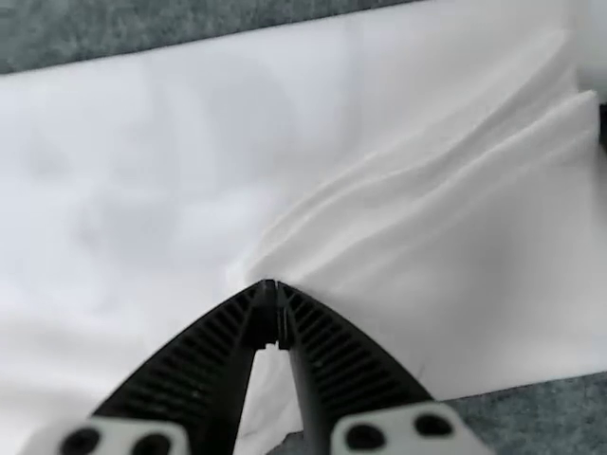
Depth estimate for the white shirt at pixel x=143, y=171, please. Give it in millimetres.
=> 135
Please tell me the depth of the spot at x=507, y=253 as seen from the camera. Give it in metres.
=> 0.139
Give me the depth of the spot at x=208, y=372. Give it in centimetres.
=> 9.3
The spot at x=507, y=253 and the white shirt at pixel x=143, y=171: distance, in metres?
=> 0.119
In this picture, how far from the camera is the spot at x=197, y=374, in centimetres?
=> 9.2
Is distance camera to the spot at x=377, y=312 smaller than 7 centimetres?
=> no
